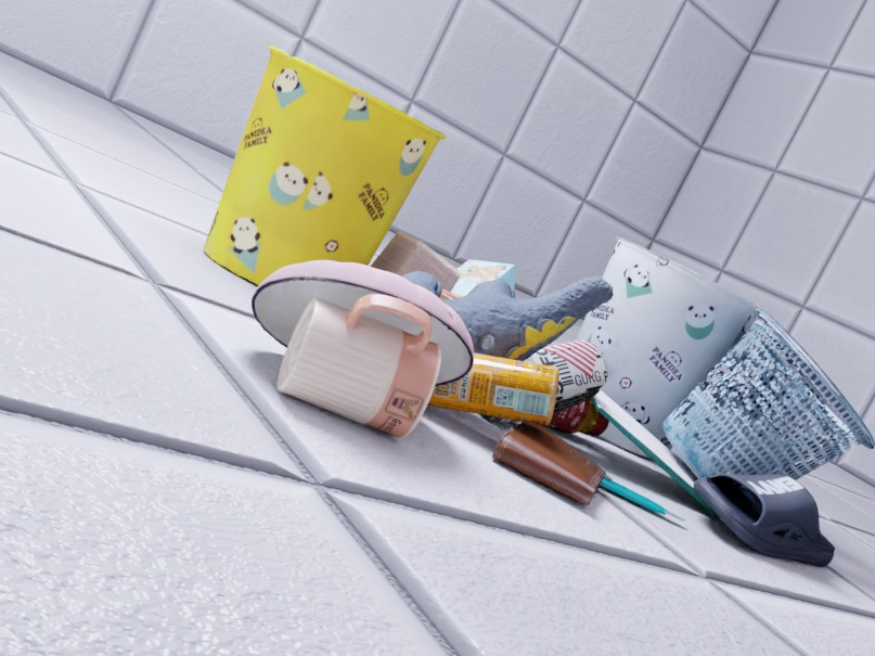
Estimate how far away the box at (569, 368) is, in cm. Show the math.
Opposite edges: (524, 362), (606, 378)
Physical span ≈ 9.4 cm
Apparent span = √((606 - 524)² + (378 - 362)²) = 84 px
Focal length ≈ 990 px
Distance from the camera = focal length × physical span / apparent span = 990 × 9.4 / 84 = 110.8 cm
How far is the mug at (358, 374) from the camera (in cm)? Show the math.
Opposite edges: (294, 328), (436, 383)
Physical span ≈ 11.9 cm
Apparent span = √((436 - 294)² + (383 - 328)²) = 152 px
Distance from the camera = focal length × physical span / apparent span = 990 × 11.9 / 152 = 77.5 cm
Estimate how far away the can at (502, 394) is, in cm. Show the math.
Opposite edges: (435, 386), (555, 405)
Physical span ≈ 11.7 cm
Apparent span = √((555 - 435)² + (405 - 386)²) = 121 px
Distance from the camera = focal length × physical span / apparent span = 990 × 11.7 / 121 = 95.7 cm
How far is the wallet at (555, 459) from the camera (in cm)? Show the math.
Opposite edges: (502, 435), (599, 485)
Physical span ≈ 10.4 cm
Apparent span = √((599 - 502)² + (485 - 435)²) = 109 px
Distance from the camera = focal length × physical span / apparent span = 990 × 10.4 / 109 = 94.5 cm
